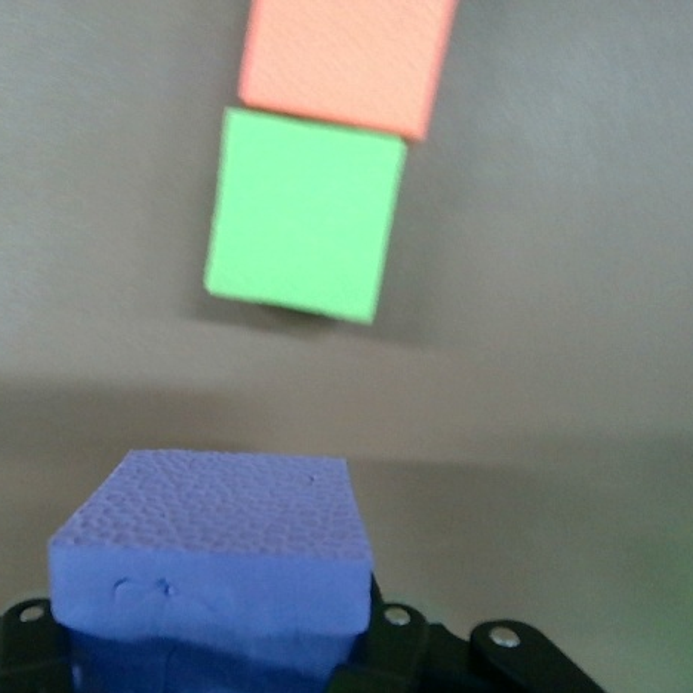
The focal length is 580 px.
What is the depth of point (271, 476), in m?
0.139
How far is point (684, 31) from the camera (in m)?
0.226
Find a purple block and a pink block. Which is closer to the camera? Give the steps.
Purple block: at (225, 556), depth ≈ 10.0 cm
Pink block: at (357, 62), depth ≈ 18.0 cm
Comparison: 10.0 < 18.0
Closer: purple block
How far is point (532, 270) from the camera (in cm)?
24.7
